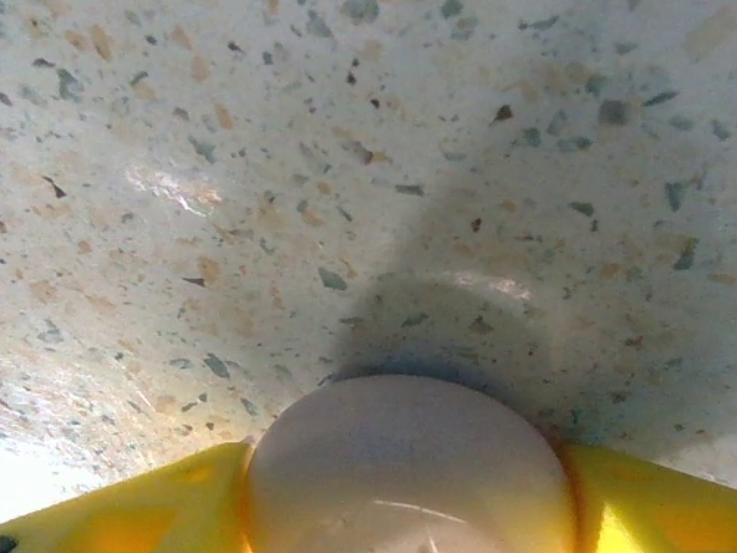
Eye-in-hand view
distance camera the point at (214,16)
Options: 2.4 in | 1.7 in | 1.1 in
2.4 in
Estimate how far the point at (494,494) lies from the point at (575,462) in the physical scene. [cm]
1.6 cm
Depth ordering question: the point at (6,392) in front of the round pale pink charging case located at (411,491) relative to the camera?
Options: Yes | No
No
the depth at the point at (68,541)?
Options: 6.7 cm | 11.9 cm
6.7 cm
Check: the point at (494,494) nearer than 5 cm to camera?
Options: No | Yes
No
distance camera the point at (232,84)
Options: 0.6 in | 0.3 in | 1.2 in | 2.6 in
2.6 in
